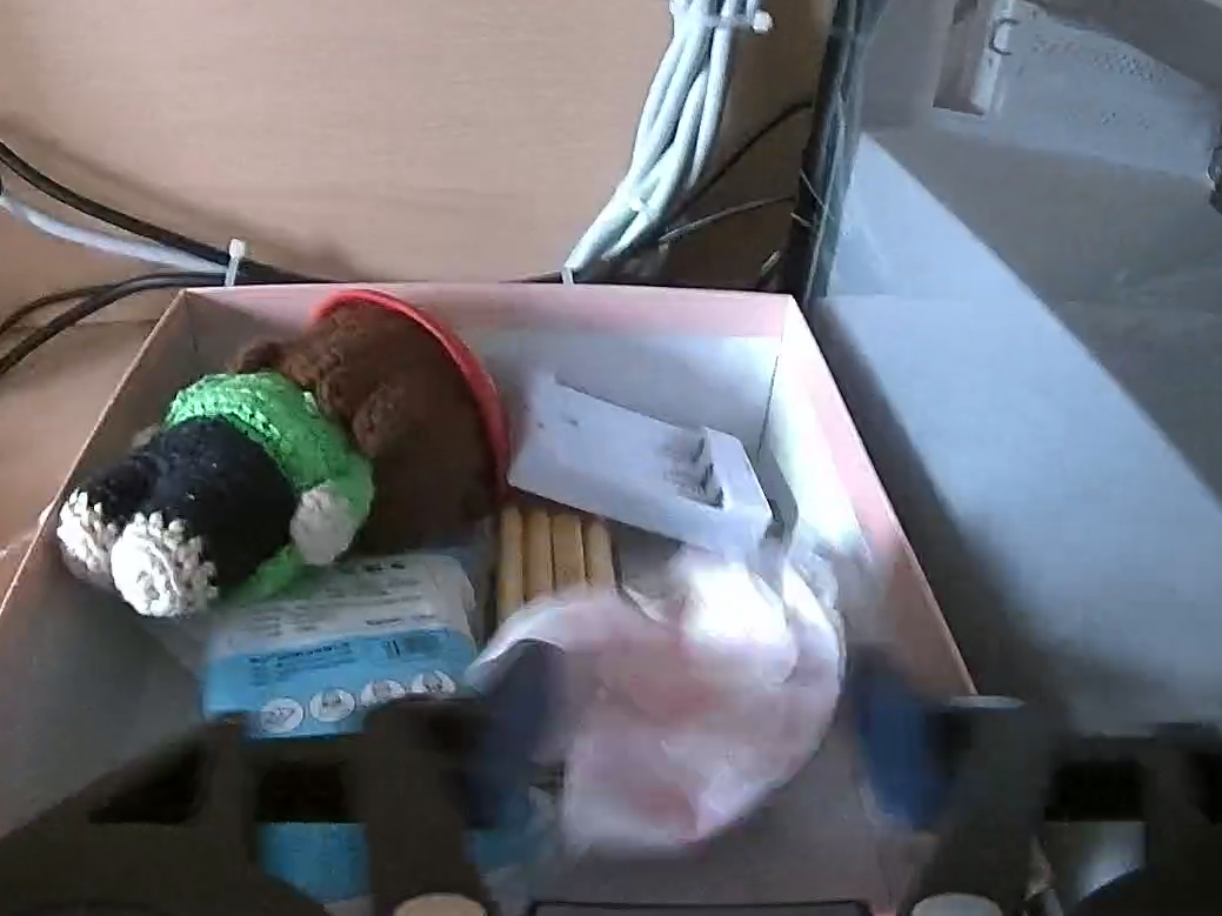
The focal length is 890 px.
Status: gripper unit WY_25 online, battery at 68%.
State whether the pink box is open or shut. Open at the top.
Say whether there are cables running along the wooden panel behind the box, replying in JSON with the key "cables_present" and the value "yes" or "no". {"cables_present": "yes"}
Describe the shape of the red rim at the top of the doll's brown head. The red rim is curved, like an arc.
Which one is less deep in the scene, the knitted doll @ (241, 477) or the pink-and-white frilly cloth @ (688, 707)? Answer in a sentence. The pink-and-white frilly cloth is nearer the lens.
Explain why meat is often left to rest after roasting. Resting lets the juices settle back into the meat so it stays moist when sliced.
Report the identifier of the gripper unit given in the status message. The gripper unit is WY_25.
